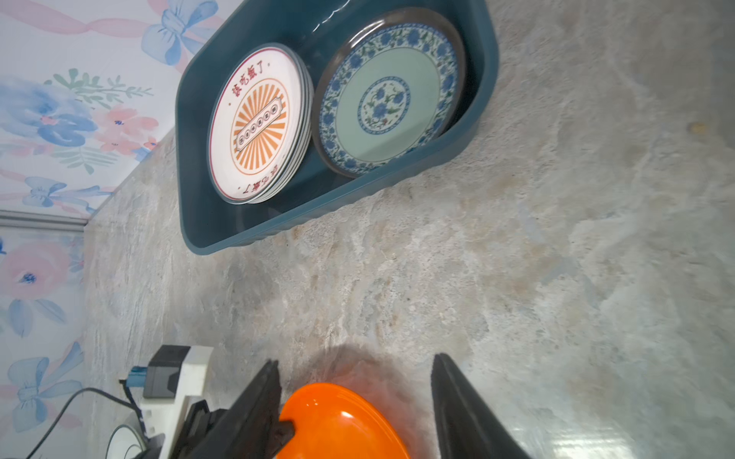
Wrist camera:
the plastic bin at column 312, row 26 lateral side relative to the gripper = left
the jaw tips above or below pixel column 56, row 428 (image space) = above
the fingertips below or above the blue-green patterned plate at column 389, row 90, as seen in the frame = below
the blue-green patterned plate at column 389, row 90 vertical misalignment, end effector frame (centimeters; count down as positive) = -9.0
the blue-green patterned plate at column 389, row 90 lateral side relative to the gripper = right
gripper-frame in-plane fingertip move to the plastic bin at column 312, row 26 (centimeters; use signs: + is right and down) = [-5.0, -15.5]
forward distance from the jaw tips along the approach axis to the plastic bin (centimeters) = 32.1
